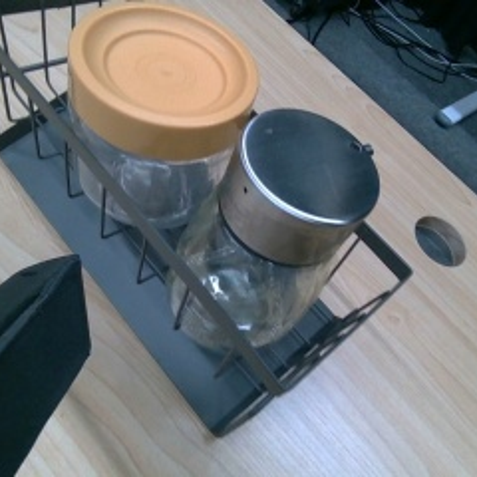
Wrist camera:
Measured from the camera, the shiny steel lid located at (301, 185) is 137 mm away.
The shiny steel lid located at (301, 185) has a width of 45 mm.
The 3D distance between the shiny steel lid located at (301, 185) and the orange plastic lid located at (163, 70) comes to 89 mm.
